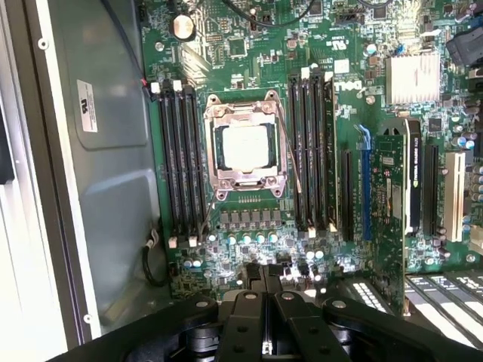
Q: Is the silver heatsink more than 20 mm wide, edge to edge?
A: Yep
